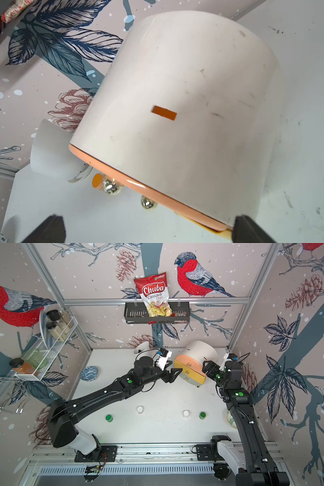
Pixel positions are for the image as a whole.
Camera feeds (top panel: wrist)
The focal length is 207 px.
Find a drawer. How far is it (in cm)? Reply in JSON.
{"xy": [185, 69], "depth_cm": 18.9}
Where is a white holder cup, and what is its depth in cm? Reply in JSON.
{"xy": [50, 149], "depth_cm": 48.9}
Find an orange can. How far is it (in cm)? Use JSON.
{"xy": [96, 180], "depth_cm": 50.1}
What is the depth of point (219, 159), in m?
0.172
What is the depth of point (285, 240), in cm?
27.8
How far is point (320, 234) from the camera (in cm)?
26.1
